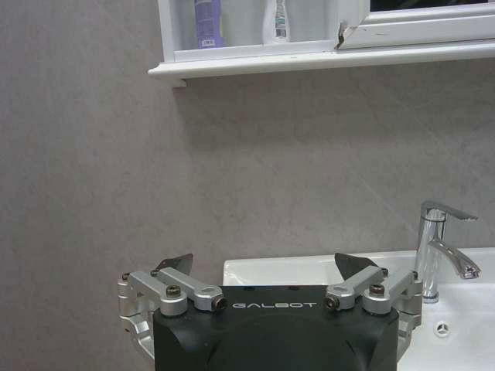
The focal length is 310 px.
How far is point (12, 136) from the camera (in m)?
0.629
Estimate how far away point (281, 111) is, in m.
0.600
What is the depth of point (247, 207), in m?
0.642
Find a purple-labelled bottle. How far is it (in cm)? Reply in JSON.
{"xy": [205, 15], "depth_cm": 50.6}
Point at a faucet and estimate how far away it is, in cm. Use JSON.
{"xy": [431, 246], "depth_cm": 54.7}
